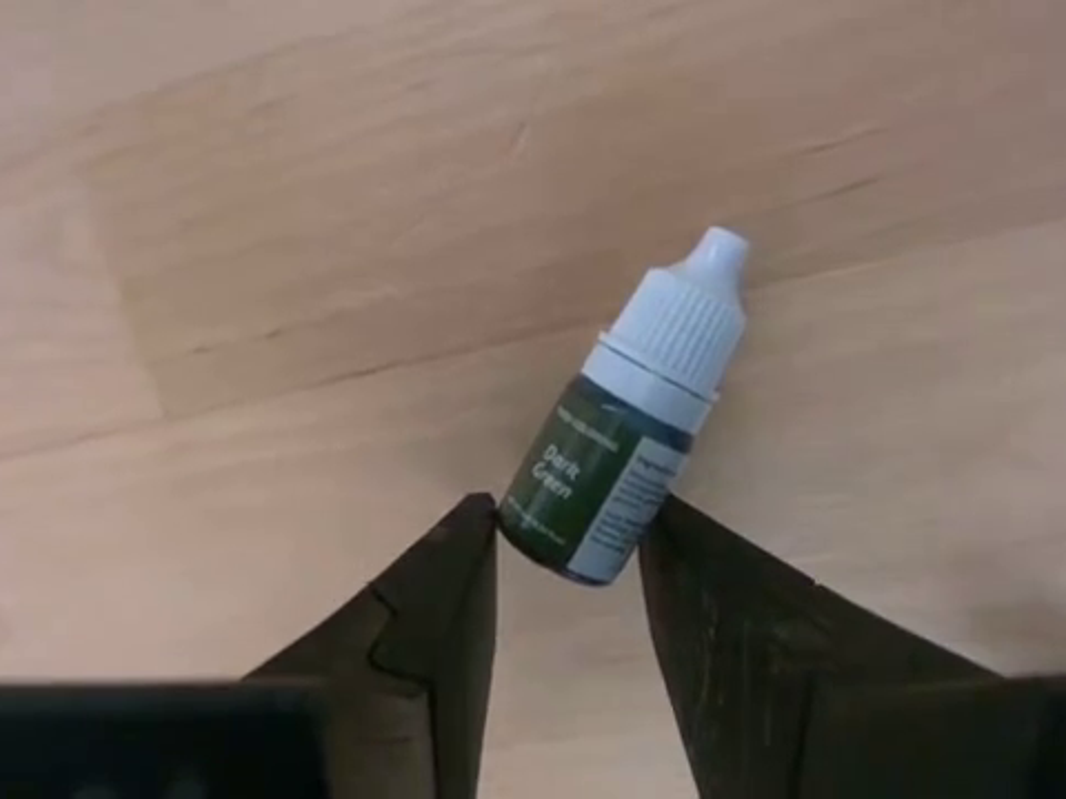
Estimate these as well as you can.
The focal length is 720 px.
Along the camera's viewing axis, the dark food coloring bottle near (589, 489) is 92 millimeters out.
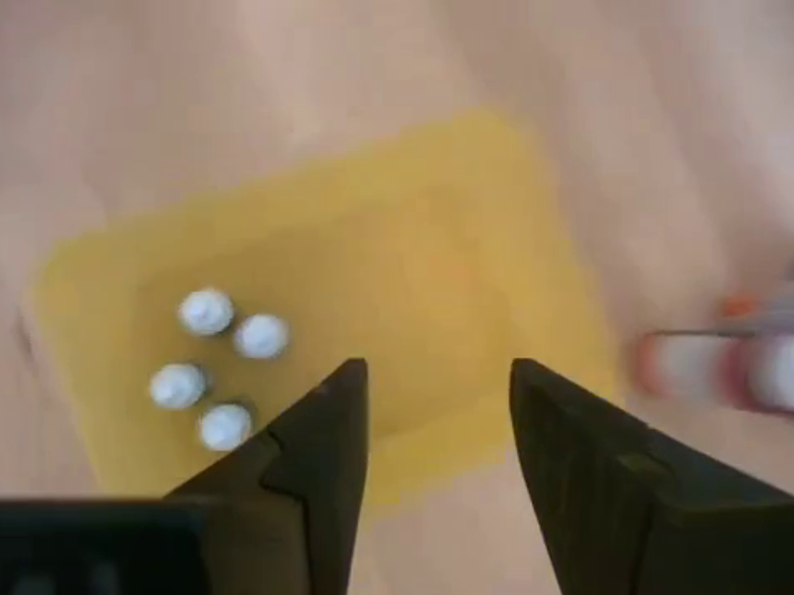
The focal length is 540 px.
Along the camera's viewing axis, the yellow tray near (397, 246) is 261 millimeters out.
